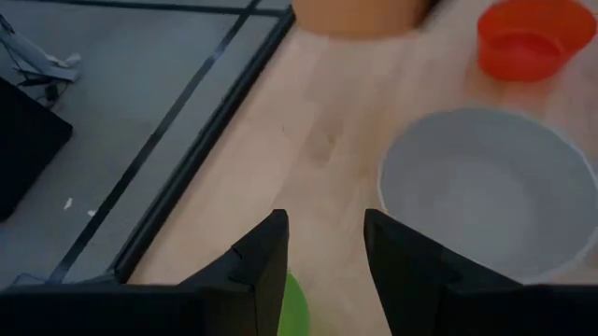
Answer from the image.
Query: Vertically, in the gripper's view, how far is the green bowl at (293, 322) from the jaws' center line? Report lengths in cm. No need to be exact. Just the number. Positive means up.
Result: -18
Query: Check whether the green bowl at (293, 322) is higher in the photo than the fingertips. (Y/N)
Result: N
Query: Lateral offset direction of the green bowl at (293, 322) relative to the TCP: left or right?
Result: left
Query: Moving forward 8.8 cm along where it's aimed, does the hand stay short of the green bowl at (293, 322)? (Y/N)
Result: Y
